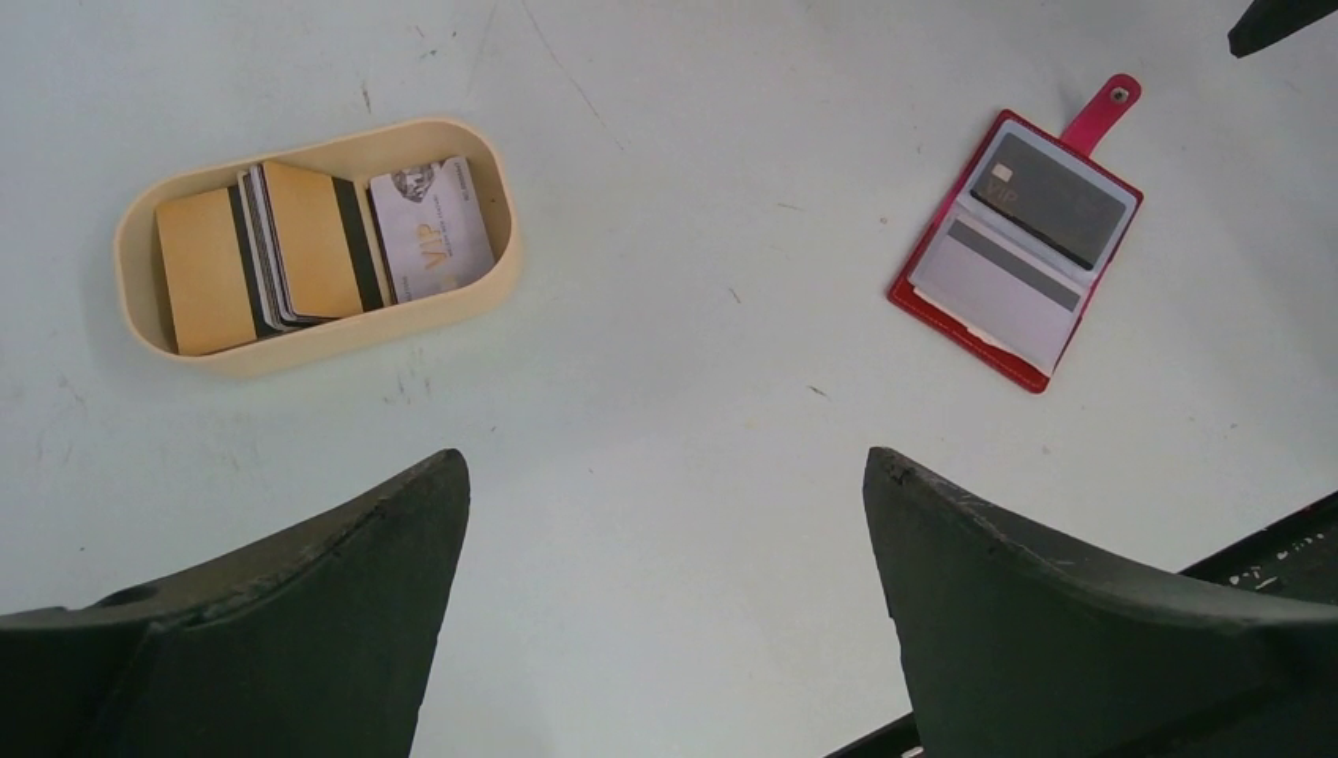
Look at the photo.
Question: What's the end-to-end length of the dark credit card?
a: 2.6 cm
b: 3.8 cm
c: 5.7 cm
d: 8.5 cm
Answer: d

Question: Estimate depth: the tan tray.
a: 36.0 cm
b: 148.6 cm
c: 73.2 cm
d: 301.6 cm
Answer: a

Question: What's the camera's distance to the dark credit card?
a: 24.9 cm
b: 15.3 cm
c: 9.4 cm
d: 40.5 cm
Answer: d

